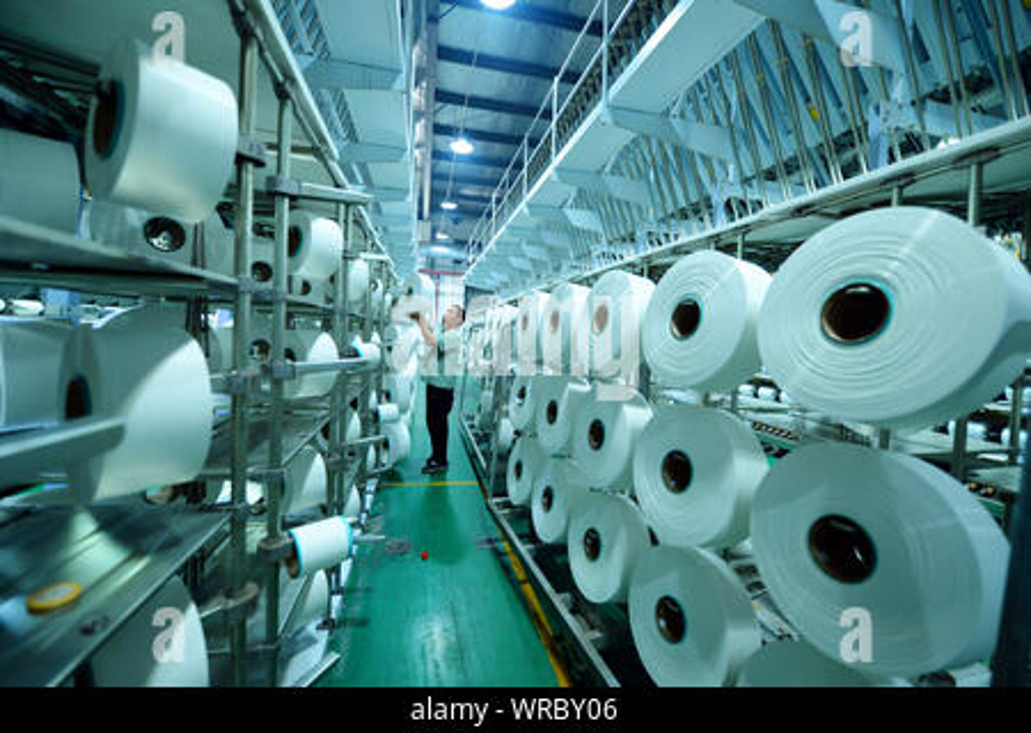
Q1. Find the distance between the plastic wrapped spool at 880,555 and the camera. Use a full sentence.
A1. Relative to the camera, the plastic wrapped spool at 880,555 sits at a depth of 55.9 cm.

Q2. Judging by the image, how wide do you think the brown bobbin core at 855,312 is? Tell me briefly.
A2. The brown bobbin core at 855,312 is roughly 8.5 cm across.

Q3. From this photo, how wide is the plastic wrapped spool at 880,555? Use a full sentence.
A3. Measured across, the plastic wrapped spool at 880,555 comes to 30.4 cm.

